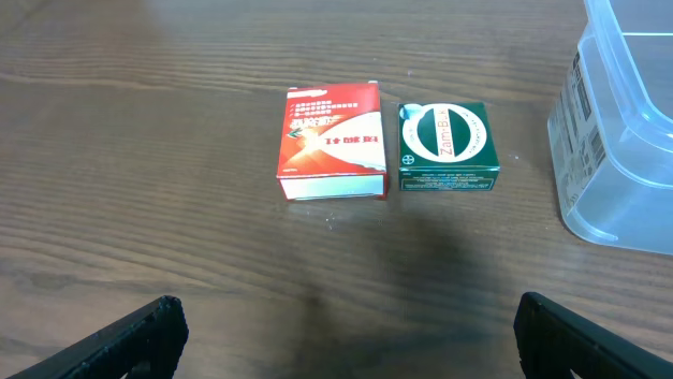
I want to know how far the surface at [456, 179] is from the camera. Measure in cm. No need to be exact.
The surface at [456, 179] appears at a camera distance of 23 cm.
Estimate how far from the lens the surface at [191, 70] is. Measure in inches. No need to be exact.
In camera coordinates, the surface at [191, 70] has a depth of 14 in.
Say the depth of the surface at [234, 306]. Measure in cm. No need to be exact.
Looking through the camera, the surface at [234, 306] is about 21 cm away.
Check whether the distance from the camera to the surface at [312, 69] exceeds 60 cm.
no
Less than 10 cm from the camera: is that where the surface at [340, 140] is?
no
